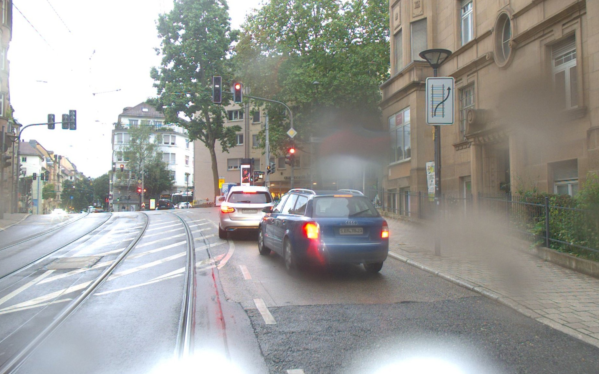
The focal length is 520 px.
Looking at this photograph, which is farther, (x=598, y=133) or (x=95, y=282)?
(x=598, y=133)

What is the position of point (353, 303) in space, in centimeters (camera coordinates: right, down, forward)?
(76, 157, 735)

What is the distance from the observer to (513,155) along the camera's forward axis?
1520cm

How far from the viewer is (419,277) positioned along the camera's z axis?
29.0ft

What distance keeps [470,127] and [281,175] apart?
46.5m

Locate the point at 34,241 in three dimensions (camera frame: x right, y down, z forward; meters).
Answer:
(-7.80, 1.53, 15.38)

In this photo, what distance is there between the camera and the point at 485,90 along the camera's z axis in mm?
17859

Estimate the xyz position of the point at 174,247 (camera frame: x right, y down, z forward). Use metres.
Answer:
(-3.12, 1.45, 13.08)

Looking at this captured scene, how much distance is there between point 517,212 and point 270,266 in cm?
857

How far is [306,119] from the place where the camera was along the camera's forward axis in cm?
4646

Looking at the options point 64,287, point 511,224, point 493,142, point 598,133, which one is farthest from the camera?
point 493,142

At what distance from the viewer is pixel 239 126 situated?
58353 millimetres

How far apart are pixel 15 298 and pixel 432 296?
595 cm

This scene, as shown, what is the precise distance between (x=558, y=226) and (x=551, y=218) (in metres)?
0.33

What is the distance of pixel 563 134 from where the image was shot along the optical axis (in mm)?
13999

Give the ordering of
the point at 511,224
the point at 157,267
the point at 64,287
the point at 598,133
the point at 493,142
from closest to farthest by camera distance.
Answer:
the point at 64,287, the point at 157,267, the point at 598,133, the point at 511,224, the point at 493,142

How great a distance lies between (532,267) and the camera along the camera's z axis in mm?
9674

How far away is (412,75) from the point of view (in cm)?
2149

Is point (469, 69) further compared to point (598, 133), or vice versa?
point (469, 69)

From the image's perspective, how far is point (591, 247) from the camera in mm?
9560

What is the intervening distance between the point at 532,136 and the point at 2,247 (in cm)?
1493

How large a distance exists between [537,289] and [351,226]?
116 inches

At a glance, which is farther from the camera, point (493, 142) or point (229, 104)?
point (229, 104)
